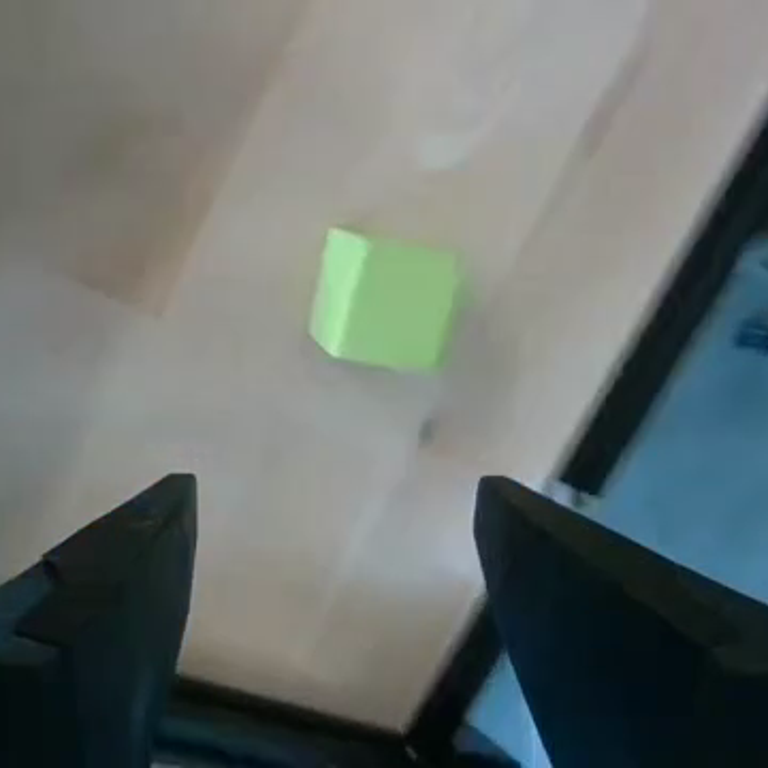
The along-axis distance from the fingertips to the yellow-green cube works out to 7.1 cm.
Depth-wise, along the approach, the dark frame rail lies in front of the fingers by 12.6 cm.
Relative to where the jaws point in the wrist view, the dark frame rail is 2.7 cm up.
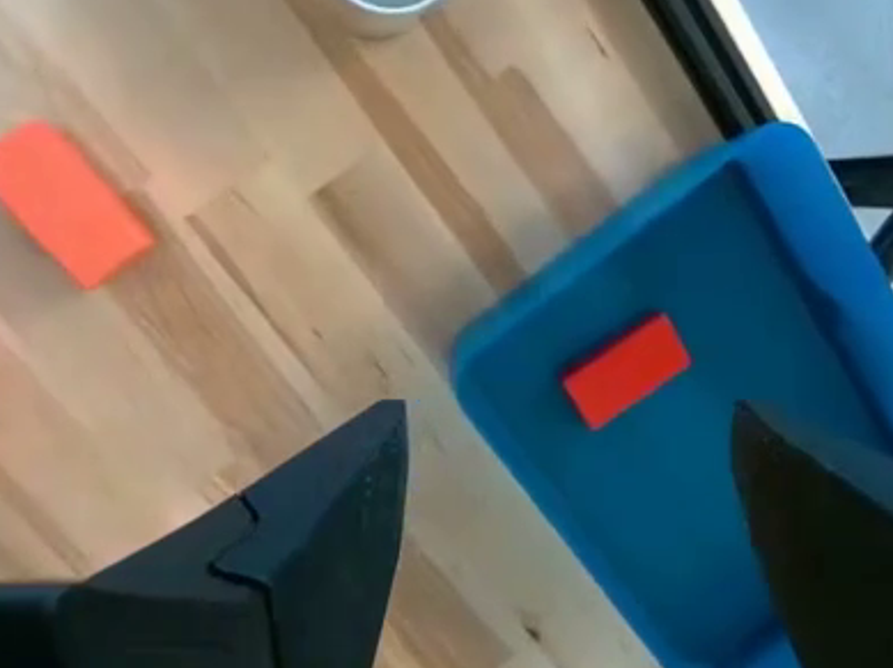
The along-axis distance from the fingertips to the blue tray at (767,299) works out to 27.6 cm.
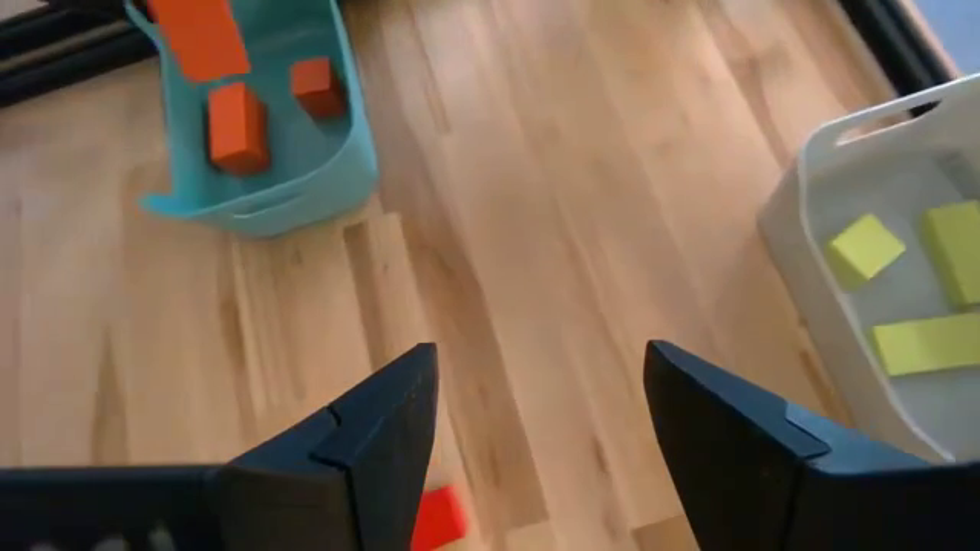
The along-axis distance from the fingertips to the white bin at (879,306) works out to 18.8 cm.
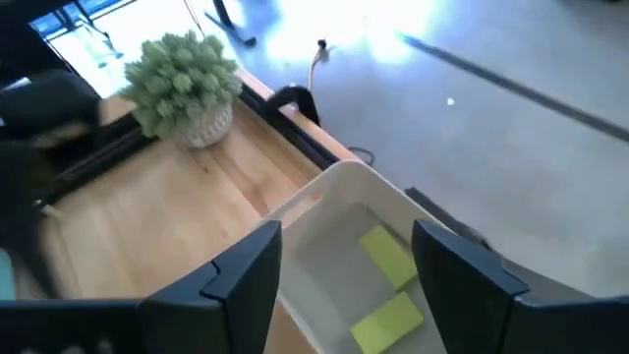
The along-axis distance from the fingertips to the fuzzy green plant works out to 28.9 cm.
